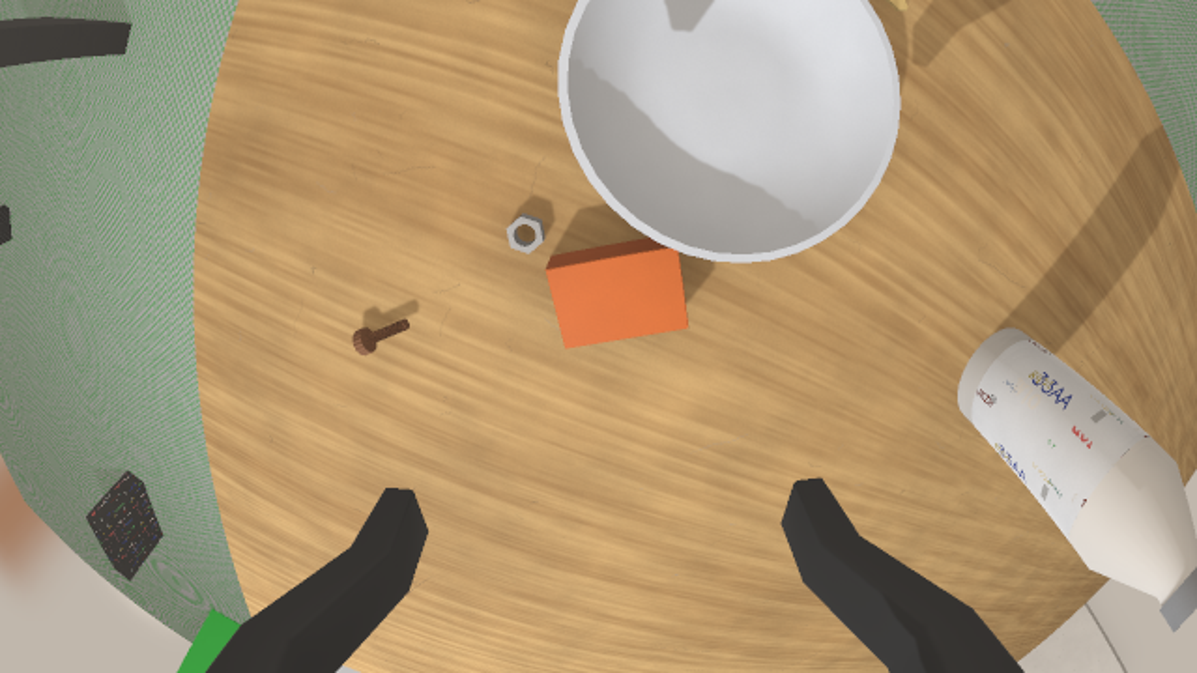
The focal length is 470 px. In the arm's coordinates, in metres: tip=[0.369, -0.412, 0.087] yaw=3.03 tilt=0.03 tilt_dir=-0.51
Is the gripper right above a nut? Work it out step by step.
Nut: pixel (519, 242)
Where the gripper would land: (606, 330)
Gap right in the picture ≈ -0.033 m
Gap up in the picture ≈ 0.031 m
Picture right, in the arm's axes = (cos(yaw), sin(yaw)) = (cos(3.03), sin(3.03)) = (-0.994, 0.111)
Picture up, in the arm's axes = (-sin(yaw), cos(yaw)) = (-0.111, -0.994)
Move = gap right × picture right + gap up × picture up = -0.033 × (-0.994, 0.111) + 0.031 × (-0.111, -0.994) = (0.029, -0.034) m
Goal = tip + move = (0.369, -0.412) + (0.029, -0.034) = (0.398, -0.446) m
Distance to move = √(0.029² + (-0.034)²) = 0.045 m
Lined up (within 0.02 m)? 0.045 ≥ 0.02, so no
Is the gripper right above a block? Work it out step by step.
Block: pixel (618, 292)
Where the gripper would land: (606, 330)
Gap right in the picture ≈ 0.004 m
Gap up in the picture ≈ 0.015 m
Picture right, in the arm's axes = (cos(yaw), sin(yaw)) = (cos(3.03), sin(3.03)) = (-0.994, 0.111)
Picture up, in the arm's axes = (-sin(yaw), cos(yaw)) = (-0.111, -0.994)
Move = gap right × picture right + gap up × picture up = 0.004 × (-0.994, 0.111) + 0.015 × (-0.111, -0.994) = (-0.006, -0.014) m
Goal = tip + move = (0.369, -0.412) + (-0.006, -0.014) = (0.363, -0.426) m
Distance to move = √((-0.006)² + (-0.014)²) = 0.015 m
Lined up (within 0.02 m)? 0.015 < 0.02, so yes
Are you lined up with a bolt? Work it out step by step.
Bolt: pixel (369, 337)
Where the gripper would land: (606, 330)
Gap right in the picture ≈ -0.105 m
Gap up in the picture ≈ -0.007 m
Picture right, in the arm's axes = (cos(yaw), sin(yaw)) = (cos(3.03), sin(3.03)) = (-0.994, 0.111)
Picture up, in the arm's axes = (-sin(yaw), cos(yaw)) = (-0.111, -0.994)
Move = gap right × picture right + gap up × picture up = -0.105 × (-0.994, 0.111) + (-0.007) × (-0.111, -0.994) = (0.105, -0.005) m
Goal = tip + move = (0.369, -0.412) + (0.105, -0.005) = (0.474, -0.417) m
Distance to move = √(0.105² + (-0.005)²) = 0.105 m
Lined up (within 0.02 m)? 0.105 ≥ 0.02, so no
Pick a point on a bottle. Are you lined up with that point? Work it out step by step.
Bottle: pixel (1083, 468)
Where the gripper would land: (606, 330)
Gap right in the picture ≈ 0.195 m
Gap up in the picture ≈ -0.028 m
Picture right, in the arm's axes = (cos(yaw), sin(yaw)) = (cos(3.03), sin(3.03)) = (-0.994, 0.111)
Picture up, in the arm's axes = (-sin(yaw), cos(yaw)) = (-0.111, -0.994)
Move = gap right × picture right + gap up × picture up = 0.195 × (-0.994, 0.111) + (-0.028) × (-0.111, -0.994) = (-0.191, 0.049) m
Goal = tip + move = (0.369, -0.412) + (-0.191, 0.049) = (0.178, -0.363) m
Distance to move = √((-0.191)² + 0.049²) = 0.197 m
Lined up (within 0.02 m)? 0.197 ≥ 0.02, so no
